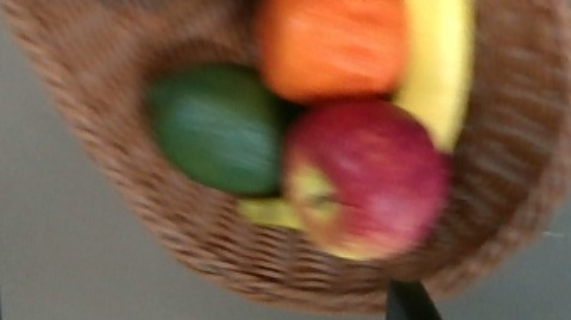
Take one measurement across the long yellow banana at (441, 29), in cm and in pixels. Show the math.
Actual span ~ 3.0 cm
Edge pixels: (409, 28), (473, 30)
Span in the image = sqrt((473 - 409)**2 + (30 - 28)**2) = 64 px
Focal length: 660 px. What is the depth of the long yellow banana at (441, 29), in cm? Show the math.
Depth = focal length * actual span / span in the image = 660 * 3.0 / 64 = 30.9 cm
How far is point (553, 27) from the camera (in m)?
0.293
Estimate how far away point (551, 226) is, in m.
0.396
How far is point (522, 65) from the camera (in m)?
0.319
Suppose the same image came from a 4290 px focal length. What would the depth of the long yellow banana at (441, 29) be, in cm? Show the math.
Depth = focal length * actual span / span in the image = 4290 * 3.0 / 64 = 201.1 cm
